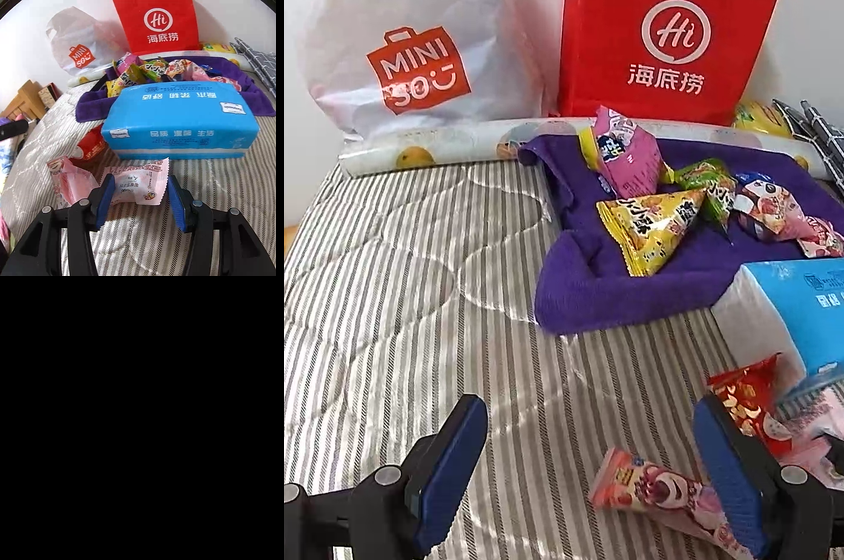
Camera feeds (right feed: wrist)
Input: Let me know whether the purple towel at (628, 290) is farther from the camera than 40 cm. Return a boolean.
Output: False
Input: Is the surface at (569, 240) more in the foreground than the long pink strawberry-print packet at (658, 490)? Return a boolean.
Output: False
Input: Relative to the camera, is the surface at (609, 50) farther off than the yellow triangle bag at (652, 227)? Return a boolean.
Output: True
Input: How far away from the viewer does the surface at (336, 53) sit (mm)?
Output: 271 mm
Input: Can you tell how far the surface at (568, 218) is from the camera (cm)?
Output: 30.0 cm
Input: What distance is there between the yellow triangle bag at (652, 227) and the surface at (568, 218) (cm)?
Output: 7.1 cm
